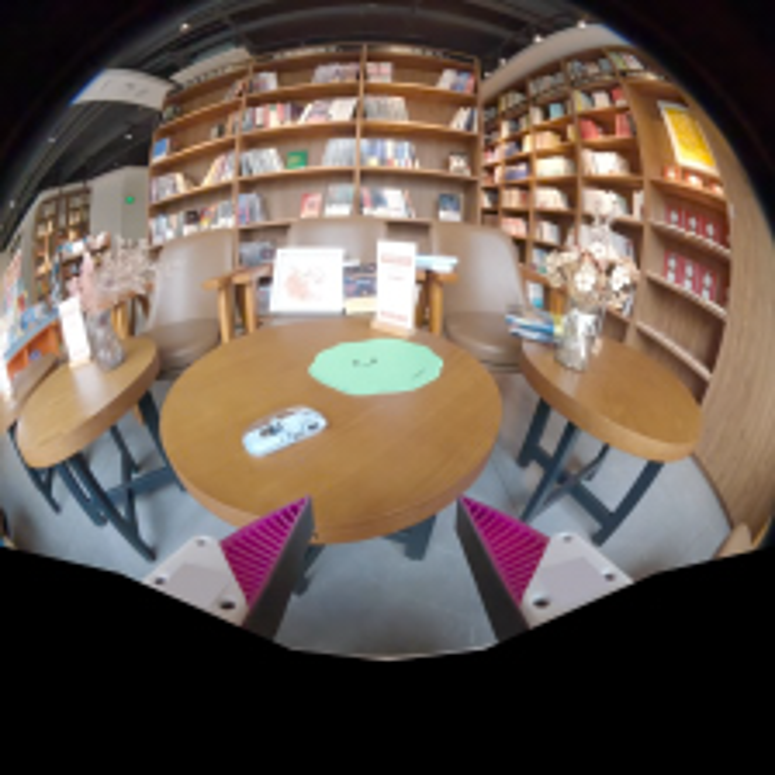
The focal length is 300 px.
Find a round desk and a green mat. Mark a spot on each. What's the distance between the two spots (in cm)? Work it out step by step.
Round desk: at (382, 468), depth ≈ 34.6 cm
Green mat: at (375, 365), depth ≈ 57.0 cm
Difference across the image ≈ 13.8 cm
Depth difference = 57.0 - 34.6 = 22.4 cm
Straight-line distance = sqrt(difference across the image^2 + depth difference^2) = sqrt(13.8^2 + 22.4^2) = 26.3 cm
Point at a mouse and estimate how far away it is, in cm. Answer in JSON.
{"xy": [285, 434], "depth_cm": 36.5}
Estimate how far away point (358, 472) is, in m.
0.340
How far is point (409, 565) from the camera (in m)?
0.721
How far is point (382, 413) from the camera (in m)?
0.443
